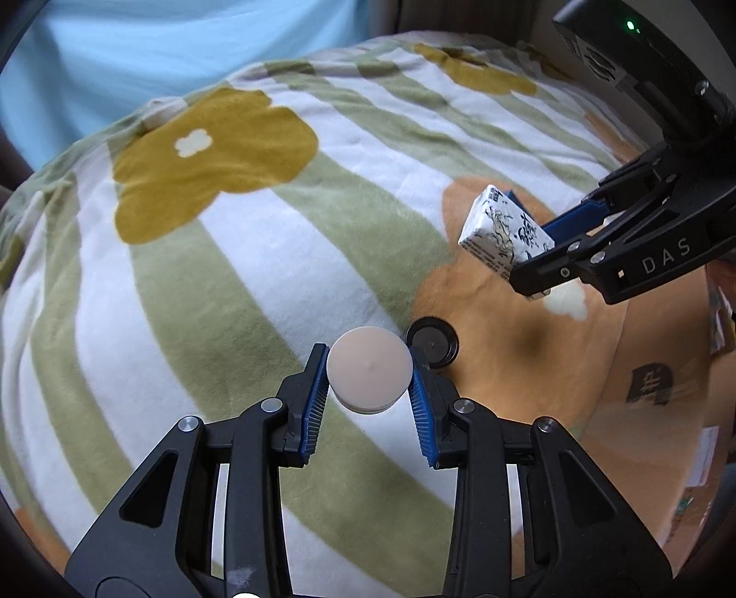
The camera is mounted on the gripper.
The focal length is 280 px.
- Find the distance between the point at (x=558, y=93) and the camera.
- 41.1 cm
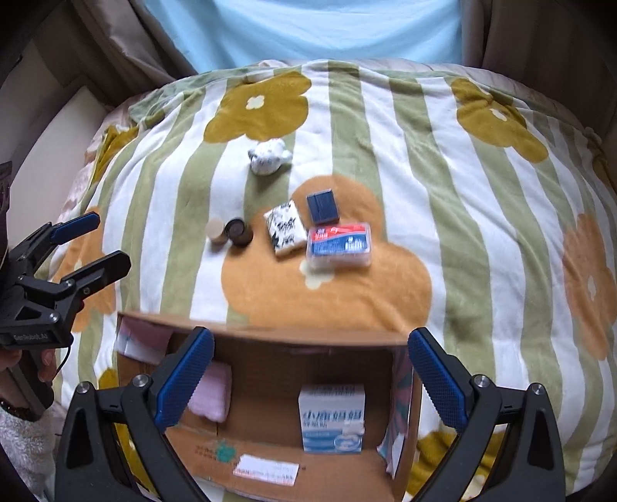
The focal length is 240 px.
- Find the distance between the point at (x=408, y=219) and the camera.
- 29.8 cm
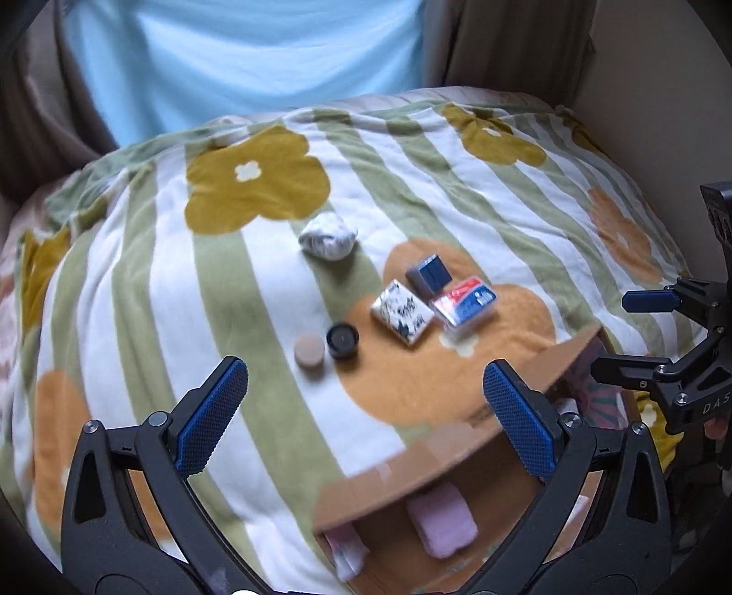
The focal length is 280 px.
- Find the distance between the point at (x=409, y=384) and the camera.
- 27.3 cm
